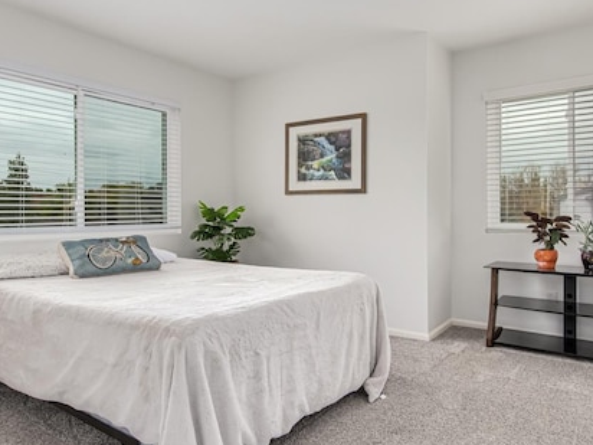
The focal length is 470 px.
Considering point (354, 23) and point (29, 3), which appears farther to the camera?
point (354, 23)

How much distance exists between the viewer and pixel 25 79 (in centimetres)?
313

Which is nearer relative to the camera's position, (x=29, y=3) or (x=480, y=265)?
(x=29, y=3)

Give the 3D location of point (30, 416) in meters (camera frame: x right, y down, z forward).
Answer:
(-1.33, 0.96, 2.34)

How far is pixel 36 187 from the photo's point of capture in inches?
128

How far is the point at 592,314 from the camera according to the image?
3334 mm

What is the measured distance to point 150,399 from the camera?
1.63 m

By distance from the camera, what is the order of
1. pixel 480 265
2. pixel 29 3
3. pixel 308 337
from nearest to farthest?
pixel 308 337 → pixel 29 3 → pixel 480 265

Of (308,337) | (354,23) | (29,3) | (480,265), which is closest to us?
(308,337)

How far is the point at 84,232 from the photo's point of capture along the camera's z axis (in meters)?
3.52

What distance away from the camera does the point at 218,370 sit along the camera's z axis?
1670mm

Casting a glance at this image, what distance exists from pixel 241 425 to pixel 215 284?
37.9 inches

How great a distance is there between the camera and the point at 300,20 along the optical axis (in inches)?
135

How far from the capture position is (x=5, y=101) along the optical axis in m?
3.04

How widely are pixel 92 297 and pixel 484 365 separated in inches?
99.0

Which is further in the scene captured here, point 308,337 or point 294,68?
point 294,68

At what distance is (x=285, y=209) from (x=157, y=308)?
2777 mm

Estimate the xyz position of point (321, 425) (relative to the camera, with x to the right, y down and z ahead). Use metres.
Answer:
(0.11, 0.97, 2.31)

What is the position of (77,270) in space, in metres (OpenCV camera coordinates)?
(-1.32, 0.28, 2.78)

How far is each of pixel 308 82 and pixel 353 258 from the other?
1689 mm

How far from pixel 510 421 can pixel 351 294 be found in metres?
0.96

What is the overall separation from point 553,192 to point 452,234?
86 cm

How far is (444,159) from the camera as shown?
162 inches
